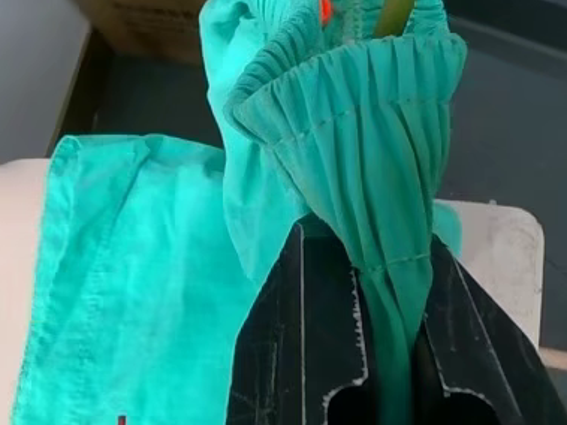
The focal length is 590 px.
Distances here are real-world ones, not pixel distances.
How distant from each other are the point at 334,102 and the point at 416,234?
1.8 centimetres

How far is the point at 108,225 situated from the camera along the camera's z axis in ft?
1.096

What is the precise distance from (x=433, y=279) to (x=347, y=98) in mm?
24

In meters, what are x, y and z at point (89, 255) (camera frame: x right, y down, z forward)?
(-0.105, 0.023, 0.328)

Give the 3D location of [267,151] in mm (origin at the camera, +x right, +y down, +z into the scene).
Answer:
(-2, -8, 80)

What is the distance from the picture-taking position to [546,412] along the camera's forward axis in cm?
5.9

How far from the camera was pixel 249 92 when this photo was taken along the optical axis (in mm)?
86

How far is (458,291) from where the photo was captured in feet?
0.226

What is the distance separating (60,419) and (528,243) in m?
0.253

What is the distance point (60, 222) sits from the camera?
334mm

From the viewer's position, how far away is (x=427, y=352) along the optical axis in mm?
63

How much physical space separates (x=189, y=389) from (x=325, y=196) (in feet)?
0.785

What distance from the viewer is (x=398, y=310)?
0.067m

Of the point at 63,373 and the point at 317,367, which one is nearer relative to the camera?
the point at 317,367

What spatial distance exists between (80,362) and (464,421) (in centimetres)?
27.9

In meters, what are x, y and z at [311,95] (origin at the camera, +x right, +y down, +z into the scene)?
(0.004, -0.014, 0.071)

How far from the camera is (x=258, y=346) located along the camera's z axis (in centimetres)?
6.6

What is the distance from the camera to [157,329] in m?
0.303

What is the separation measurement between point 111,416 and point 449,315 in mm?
261

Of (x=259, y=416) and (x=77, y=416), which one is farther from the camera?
(x=77, y=416)

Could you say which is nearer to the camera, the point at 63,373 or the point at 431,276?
the point at 431,276
